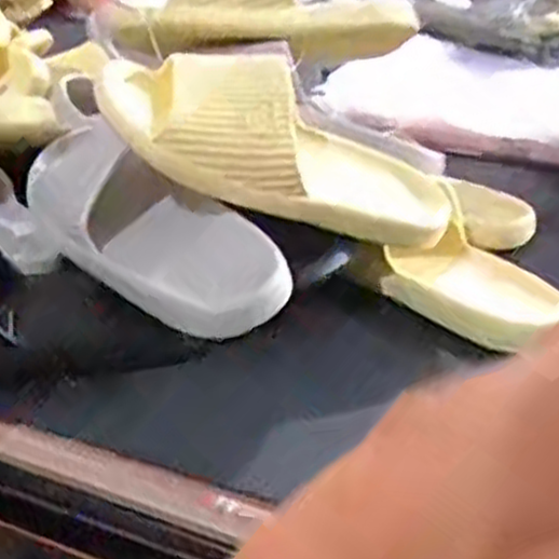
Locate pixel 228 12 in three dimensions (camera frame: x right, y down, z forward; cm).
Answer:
(-3.8, -19.6, 63.1)

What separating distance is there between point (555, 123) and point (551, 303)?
0.794 meters

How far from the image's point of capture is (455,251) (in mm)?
645

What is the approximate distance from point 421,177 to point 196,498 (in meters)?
0.304

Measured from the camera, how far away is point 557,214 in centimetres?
91.0

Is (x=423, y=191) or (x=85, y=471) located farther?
(x=423, y=191)

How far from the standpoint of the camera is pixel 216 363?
521 mm

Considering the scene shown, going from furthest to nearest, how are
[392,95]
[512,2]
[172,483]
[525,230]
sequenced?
1. [392,95]
2. [512,2]
3. [525,230]
4. [172,483]

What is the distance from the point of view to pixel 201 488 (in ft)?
1.369

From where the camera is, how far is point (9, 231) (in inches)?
24.78

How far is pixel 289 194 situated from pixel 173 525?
0.721 ft

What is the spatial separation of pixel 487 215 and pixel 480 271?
0.125 meters

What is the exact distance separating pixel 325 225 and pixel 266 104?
8.5cm

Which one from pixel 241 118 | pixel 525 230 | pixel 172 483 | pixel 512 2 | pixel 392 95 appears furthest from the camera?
pixel 392 95

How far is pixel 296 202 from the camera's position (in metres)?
0.531

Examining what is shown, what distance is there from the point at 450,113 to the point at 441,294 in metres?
0.849

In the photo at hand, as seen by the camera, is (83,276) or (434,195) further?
(434,195)

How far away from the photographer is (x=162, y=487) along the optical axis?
0.419 m

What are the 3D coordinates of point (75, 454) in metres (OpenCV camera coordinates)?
(-0.108, 0.092, 0.432)

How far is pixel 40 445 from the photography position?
0.437 metres

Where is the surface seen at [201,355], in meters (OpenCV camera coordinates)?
(-0.049, 0.048, 0.523)

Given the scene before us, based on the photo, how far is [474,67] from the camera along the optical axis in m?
1.290
